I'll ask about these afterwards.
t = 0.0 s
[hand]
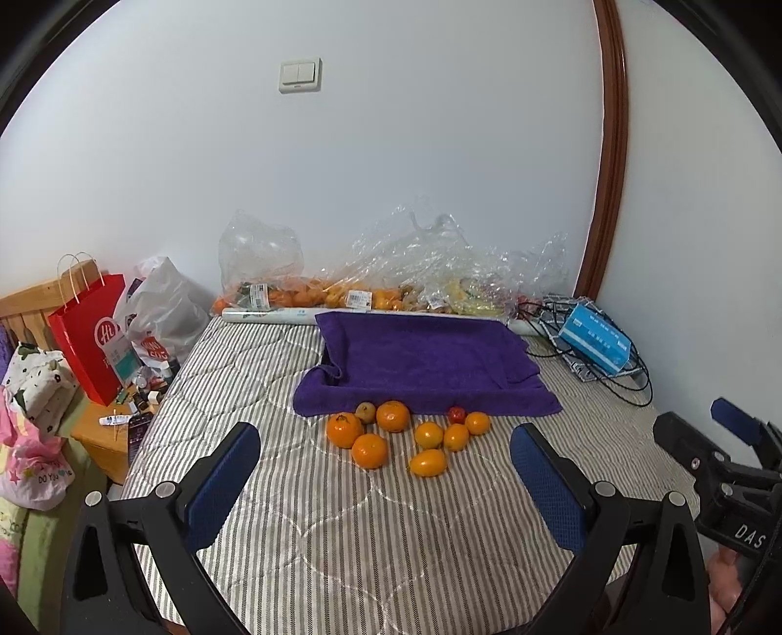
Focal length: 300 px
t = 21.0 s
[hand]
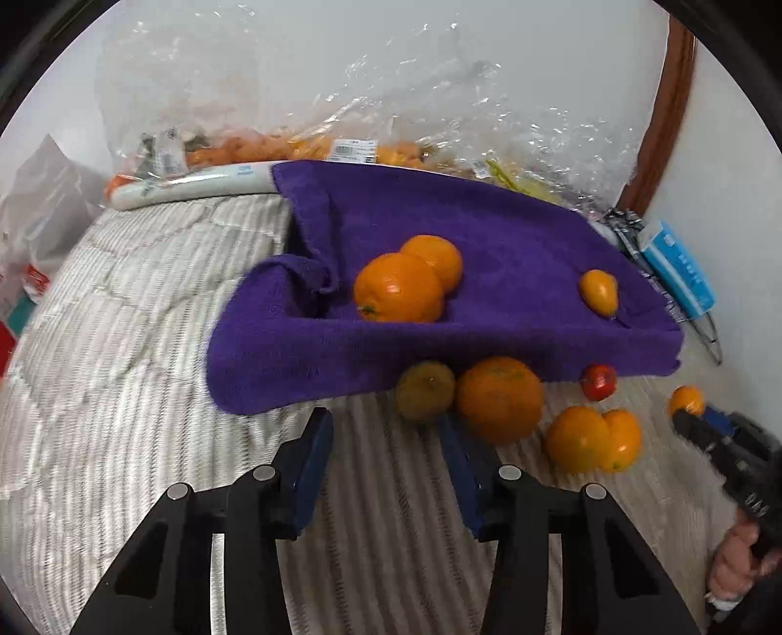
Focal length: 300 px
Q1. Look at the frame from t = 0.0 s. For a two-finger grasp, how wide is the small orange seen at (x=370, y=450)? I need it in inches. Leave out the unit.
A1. 1.6

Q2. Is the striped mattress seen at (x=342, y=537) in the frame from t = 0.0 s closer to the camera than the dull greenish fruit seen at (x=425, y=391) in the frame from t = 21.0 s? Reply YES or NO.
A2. NO.

